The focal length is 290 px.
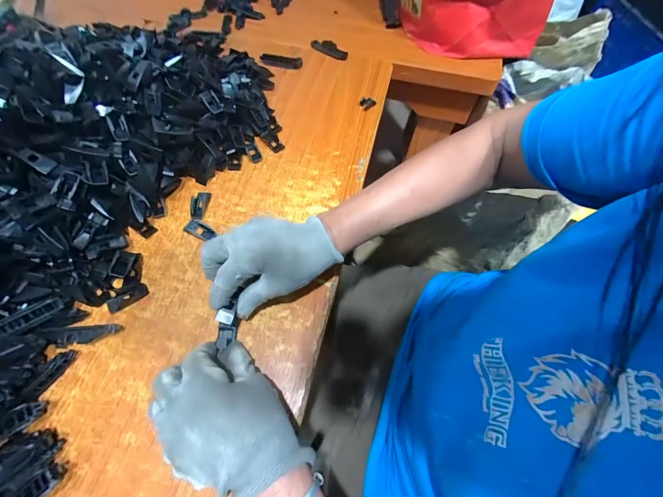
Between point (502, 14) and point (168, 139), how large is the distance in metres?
0.589

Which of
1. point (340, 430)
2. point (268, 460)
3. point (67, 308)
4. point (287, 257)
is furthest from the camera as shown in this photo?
point (340, 430)

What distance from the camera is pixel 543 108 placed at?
0.861 feet

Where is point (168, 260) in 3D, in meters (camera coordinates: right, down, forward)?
(-0.198, 0.014, 0.357)

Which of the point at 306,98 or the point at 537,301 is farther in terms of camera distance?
the point at 306,98

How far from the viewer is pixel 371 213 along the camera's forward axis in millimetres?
303

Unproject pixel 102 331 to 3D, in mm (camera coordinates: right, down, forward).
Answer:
(-236, 86, 304)

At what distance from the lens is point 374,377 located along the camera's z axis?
1.309ft

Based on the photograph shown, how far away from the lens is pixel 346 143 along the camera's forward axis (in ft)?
1.484

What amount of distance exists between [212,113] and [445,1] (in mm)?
447

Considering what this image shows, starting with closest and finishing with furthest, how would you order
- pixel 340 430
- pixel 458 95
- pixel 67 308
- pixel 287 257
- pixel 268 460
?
pixel 268 460
pixel 287 257
pixel 67 308
pixel 340 430
pixel 458 95

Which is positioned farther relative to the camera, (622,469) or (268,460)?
(268,460)

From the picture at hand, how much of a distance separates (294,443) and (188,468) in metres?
0.081

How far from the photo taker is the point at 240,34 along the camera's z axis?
0.575 meters

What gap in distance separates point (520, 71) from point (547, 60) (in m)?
0.100

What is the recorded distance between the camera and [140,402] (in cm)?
28.7

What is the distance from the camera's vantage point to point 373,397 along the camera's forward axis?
1.257 ft

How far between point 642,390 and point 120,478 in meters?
0.392

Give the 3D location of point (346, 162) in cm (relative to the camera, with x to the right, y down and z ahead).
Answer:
(2.1, -12.7, 43.2)

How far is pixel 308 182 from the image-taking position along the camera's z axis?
413 millimetres

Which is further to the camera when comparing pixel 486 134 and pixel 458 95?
pixel 458 95

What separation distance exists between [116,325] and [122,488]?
14.7 centimetres

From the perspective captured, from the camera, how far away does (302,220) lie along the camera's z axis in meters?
0.389
